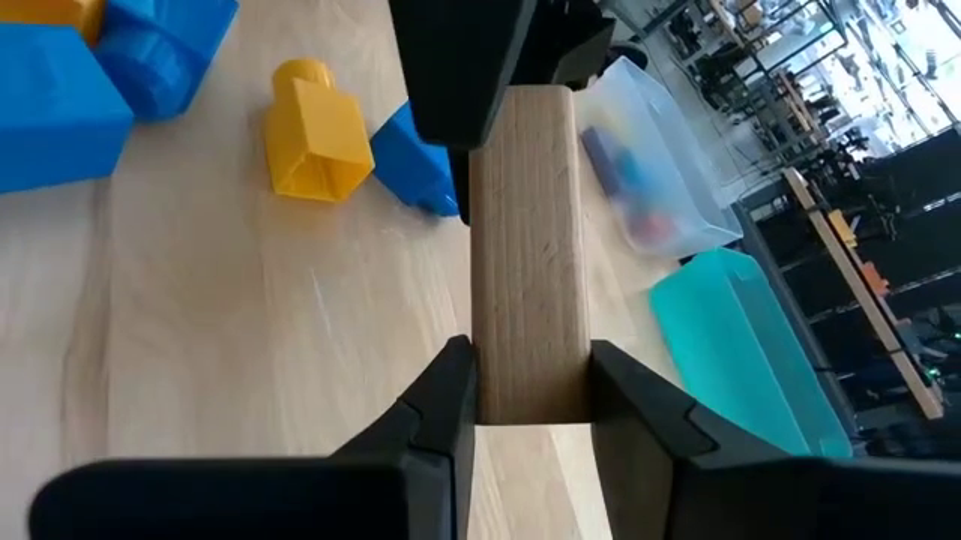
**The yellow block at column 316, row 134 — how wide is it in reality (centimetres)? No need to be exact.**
approx. 4 cm

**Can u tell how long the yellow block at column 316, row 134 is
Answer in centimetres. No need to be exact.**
approx. 6 cm

